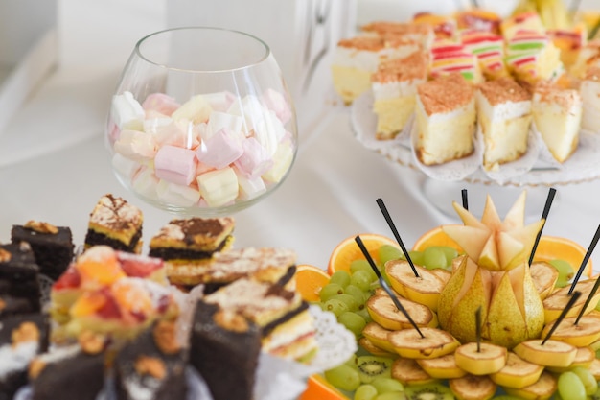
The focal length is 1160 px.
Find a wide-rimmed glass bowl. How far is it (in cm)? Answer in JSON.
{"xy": [201, 121], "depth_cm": 97.3}
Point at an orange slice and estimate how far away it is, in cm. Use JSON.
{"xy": [356, 252], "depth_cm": 102.7}
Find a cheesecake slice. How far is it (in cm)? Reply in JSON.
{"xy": [503, 120], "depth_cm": 116.4}
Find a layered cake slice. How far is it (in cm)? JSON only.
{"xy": [272, 316], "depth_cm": 73.5}
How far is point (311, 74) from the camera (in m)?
1.363
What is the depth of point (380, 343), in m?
0.880
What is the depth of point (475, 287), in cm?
87.5
